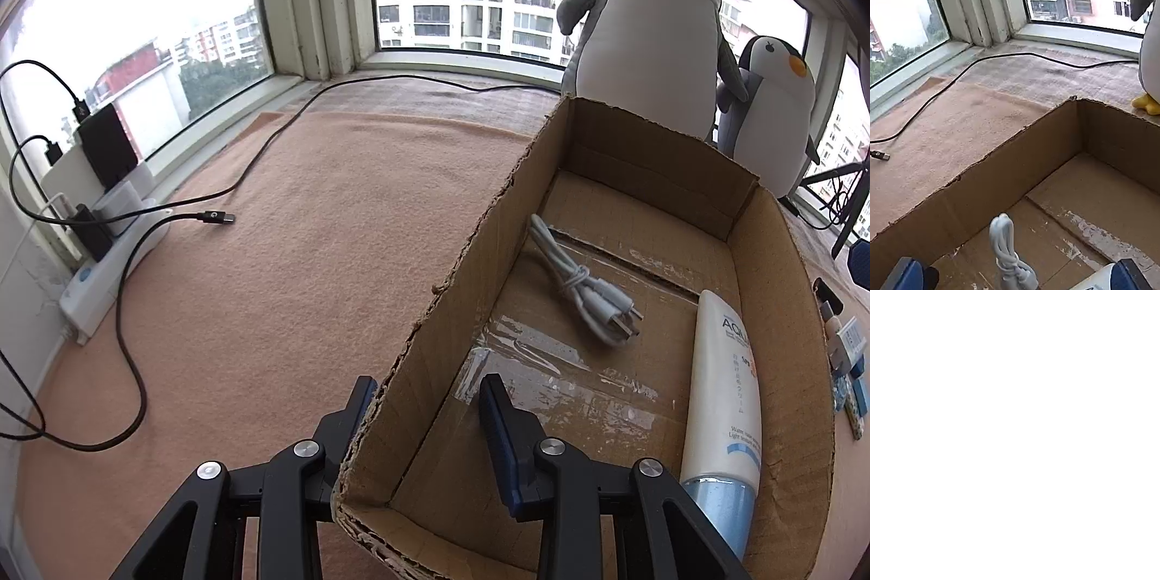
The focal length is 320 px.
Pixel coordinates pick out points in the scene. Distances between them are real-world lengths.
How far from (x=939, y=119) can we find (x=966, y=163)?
115 mm

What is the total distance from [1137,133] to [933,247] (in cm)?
19.2

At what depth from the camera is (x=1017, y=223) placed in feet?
0.876

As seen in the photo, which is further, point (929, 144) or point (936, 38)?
point (936, 38)

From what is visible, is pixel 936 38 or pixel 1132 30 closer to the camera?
pixel 1132 30

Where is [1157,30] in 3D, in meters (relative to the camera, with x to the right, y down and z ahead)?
(0.151, -0.127, 0.302)

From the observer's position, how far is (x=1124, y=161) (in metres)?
0.275

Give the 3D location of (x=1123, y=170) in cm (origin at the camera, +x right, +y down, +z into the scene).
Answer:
(9.9, 2.2, 28.0)

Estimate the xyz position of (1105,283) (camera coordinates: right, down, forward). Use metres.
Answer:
(0.058, 0.088, 0.184)

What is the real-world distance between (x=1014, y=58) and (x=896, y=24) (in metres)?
0.229

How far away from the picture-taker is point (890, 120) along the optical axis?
471 millimetres

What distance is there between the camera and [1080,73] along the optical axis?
45.4 centimetres

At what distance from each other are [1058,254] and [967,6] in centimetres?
49.4

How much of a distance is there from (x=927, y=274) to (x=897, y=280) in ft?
0.478

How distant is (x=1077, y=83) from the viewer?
43.3 cm

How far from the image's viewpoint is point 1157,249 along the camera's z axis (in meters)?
0.216

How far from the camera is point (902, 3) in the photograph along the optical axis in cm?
52.0

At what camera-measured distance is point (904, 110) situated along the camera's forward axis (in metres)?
0.486

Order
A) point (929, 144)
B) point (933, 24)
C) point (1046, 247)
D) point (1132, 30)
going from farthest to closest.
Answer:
point (933, 24), point (1132, 30), point (929, 144), point (1046, 247)

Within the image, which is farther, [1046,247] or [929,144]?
[929,144]

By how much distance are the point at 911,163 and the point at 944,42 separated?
1.083ft

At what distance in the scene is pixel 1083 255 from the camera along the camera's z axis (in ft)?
0.748

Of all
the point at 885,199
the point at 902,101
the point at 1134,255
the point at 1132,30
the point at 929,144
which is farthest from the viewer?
the point at 902,101
